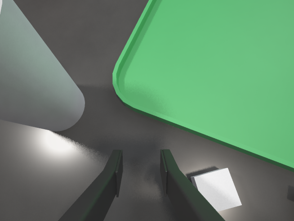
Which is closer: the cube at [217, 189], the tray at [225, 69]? In the depth comparison of the cube at [217, 189] and the tray at [225, 69], the closer one is the cube.
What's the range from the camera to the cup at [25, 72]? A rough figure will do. Judging by eye, the cup at [25, 72] is 104 mm from the camera.
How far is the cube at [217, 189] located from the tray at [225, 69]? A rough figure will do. The cube at [217, 189] and the tray at [225, 69] are 107 mm apart.
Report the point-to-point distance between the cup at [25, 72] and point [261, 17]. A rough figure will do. A straight line from the cup at [25, 72] to point [261, 17] would be 214 mm long.
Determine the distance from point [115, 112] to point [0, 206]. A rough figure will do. The vector from point [115, 112] to point [0, 206] has a length of 124 mm.
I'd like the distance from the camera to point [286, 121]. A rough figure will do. Point [286, 121] sits 163 mm from the camera.
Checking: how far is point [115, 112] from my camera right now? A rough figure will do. Point [115, 112] appears at a camera distance of 185 mm.
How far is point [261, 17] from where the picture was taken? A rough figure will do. Along the camera's viewing axis, point [261, 17] is 197 mm out.
